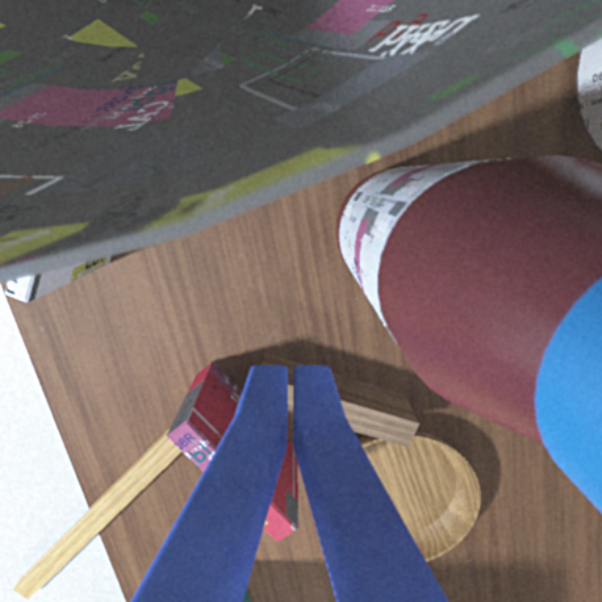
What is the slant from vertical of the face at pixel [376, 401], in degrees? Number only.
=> 0
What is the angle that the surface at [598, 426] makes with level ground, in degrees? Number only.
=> 90
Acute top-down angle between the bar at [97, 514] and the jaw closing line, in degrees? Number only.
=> 47
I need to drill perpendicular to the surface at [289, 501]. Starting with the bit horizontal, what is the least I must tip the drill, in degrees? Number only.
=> 0
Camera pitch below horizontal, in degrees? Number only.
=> 73
